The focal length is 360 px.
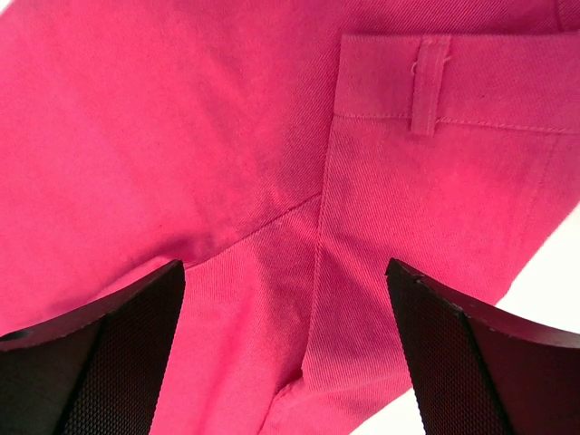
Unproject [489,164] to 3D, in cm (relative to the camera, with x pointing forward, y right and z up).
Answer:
(18.2, 10.4, 2.8)

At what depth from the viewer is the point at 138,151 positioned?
0.833 feet

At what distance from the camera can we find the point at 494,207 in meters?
0.192

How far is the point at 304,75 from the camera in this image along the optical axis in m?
0.208

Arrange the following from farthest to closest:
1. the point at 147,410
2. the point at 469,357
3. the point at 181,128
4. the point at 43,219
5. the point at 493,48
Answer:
the point at 43,219 → the point at 181,128 → the point at 493,48 → the point at 147,410 → the point at 469,357

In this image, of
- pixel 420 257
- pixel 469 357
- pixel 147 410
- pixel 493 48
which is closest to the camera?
pixel 469 357

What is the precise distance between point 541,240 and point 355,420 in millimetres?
174

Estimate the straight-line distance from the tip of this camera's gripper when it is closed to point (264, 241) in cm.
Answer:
7.6

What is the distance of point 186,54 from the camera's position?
0.748 feet

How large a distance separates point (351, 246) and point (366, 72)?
0.321ft

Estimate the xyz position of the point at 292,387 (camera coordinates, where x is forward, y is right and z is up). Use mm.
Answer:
(242, 3, -116)

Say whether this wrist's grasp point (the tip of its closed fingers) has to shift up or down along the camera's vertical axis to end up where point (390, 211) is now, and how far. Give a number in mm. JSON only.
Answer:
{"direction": "up", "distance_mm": 25}

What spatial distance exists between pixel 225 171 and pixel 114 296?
0.146m

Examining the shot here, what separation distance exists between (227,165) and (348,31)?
0.109 meters

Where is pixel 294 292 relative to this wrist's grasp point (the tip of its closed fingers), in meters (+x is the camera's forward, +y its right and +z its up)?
(0.084, 0.006, -0.028)

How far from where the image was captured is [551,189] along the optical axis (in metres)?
0.178

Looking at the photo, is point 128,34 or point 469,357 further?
point 128,34

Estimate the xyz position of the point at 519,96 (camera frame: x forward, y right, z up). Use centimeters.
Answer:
(16.2, 10.7, 5.6)

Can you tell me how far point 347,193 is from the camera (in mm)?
208

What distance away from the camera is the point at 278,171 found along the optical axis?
21.9 cm

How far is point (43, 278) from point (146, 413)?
10.18 inches

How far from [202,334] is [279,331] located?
0.242ft

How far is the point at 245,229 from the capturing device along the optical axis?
0.226 meters

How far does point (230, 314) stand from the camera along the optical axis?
25.8 cm

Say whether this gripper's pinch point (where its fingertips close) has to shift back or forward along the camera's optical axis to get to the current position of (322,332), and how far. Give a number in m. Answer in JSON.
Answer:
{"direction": "forward", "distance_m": 0.055}

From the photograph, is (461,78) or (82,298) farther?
(82,298)

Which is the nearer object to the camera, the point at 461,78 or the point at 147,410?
the point at 147,410
